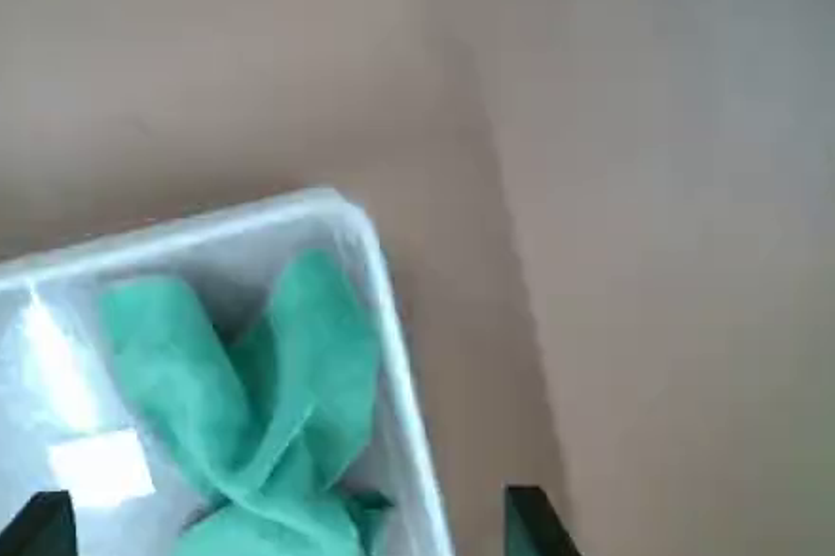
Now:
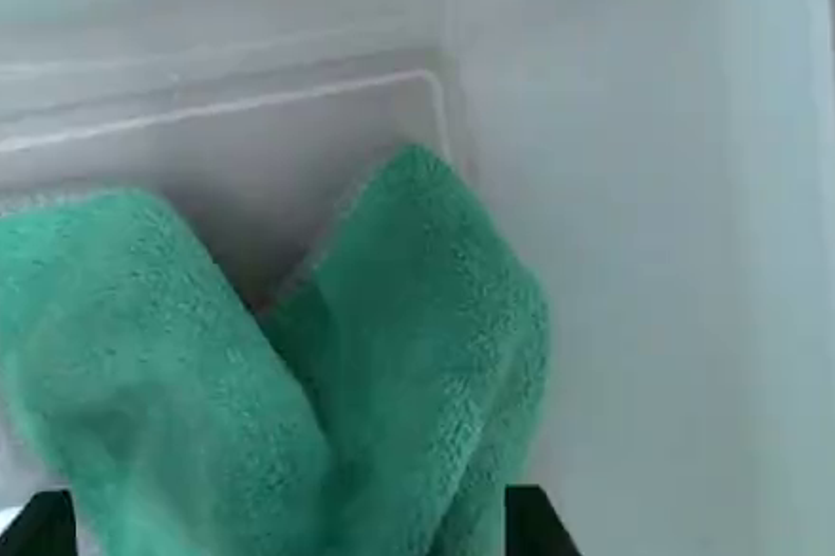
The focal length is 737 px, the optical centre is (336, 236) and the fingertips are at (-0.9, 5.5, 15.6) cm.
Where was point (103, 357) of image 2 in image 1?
[152, 360]
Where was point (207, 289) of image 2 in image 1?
[200, 334]
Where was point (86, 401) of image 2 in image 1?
[146, 381]
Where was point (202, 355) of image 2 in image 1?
[197, 366]
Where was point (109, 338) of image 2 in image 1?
[155, 351]
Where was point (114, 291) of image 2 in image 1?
[158, 327]
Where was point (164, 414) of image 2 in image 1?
[175, 391]
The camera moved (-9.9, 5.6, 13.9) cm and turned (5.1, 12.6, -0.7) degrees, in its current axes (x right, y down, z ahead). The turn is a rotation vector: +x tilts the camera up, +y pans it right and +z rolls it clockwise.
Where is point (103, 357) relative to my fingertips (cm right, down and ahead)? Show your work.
Same point in image 1: (152, 360)
Lens distortion: small
Without the rotation = (152, 360) rotated by (-5.1, -12.6, 0.7) degrees = (-42, 439)
Parallax in x = -42 - 103 = -145 px
Pixels from centre = -42 - 336 = -378 px
Depth = (focal length * move right - pixels from centre * move ahead) / parallax = (737 * (-9.9) - (-378) * 13.9) / (-145) = (-7296.3 - (-5254.2)) / (-145) = -2042.1 / (-145) = 14.1 cm
Right of the camera = (x - centre x) * depth / focal length = (103 - 336) * 14.1 / 737 = -4.5 cm
Down from the camera = (y - centre y) * depth / focal length = (357 - 236) * 14.1 / 737 = 2.3 cm
Offset = (right, down, depth) - fingertips = (-4.5, 2.3, 14.1) - (-0.9, 5.5, 15.6) = (-3.6, -3.2, -1.5) cm
Between the fingers? no
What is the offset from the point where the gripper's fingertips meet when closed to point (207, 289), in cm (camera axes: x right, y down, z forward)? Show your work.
Same point in image 1: (200, 334)
Lens distortion: small
Without the rotation = (200, 334) rotated by (-5.1, -12.6, 0.7) degrees = (17, 408)
Parallax in x = 17 - 207 = -190 px
Pixels from centre = 17 - 336 = -319 px
Depth = (focal length * move right - pixels from centre * move ahead) / parallax = (737 * (-9.9) - (-319) * 13.9) / (-190) = (-7296.3 - (-4434.1)) / (-190) = -2862.2 / (-190) = 15.1 cm
Right of the camera = (x - centre x) * depth / focal length = (207 - 336) * 15.1 / 737 = -2.6 cm
Down from the camera = (y - centre y) * depth / focal length = (289 - 236) * 15.1 / 737 = 1.1 cm
Offset = (right, down, depth) - fingertips = (-2.6, 1.1, 15.1) - (-0.9, 5.5, 15.6) = (-1.7, -4.4, -0.5) cm
Between the fingers? no
